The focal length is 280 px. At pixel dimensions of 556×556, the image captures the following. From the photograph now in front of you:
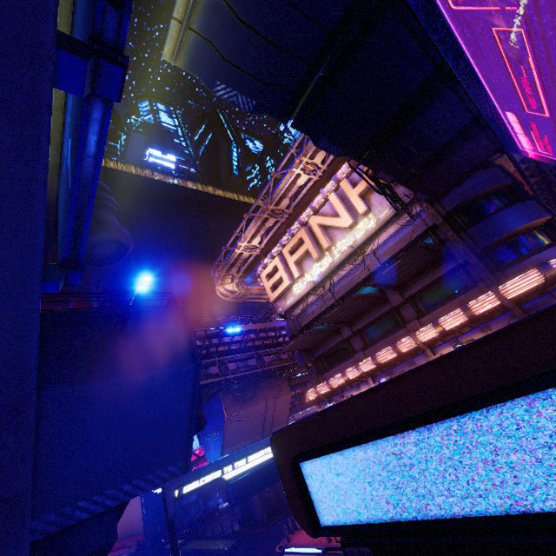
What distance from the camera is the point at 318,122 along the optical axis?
385 inches

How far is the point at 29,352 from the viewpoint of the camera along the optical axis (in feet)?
22.2

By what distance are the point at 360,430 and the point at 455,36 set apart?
32.6 feet

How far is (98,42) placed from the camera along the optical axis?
389 cm

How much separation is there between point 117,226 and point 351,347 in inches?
734

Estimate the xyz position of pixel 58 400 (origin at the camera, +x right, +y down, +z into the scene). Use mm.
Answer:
(-6596, 3670, 8359)

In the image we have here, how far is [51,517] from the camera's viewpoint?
28.7 ft

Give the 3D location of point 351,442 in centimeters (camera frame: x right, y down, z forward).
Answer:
(58, 131, 221)

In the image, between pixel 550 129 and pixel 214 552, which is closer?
pixel 550 129

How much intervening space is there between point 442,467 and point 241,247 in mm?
26701

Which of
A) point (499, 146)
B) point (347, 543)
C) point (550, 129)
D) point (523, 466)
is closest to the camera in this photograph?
point (523, 466)

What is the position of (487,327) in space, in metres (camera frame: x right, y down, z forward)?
(11.73, 2.74, 15.54)

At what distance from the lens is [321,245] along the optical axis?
77.7 ft

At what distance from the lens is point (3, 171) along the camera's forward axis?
420 centimetres

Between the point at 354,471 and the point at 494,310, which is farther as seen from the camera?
the point at 494,310

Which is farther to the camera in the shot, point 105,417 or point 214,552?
point 214,552

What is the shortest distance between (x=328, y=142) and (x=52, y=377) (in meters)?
12.2

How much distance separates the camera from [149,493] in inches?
1891

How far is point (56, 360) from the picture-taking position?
8734 millimetres

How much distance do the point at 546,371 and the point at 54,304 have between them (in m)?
83.9

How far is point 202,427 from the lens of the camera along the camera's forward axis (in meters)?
12.4

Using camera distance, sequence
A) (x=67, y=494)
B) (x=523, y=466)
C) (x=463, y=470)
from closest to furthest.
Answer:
(x=523, y=466), (x=463, y=470), (x=67, y=494)

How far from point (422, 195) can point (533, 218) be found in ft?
19.4
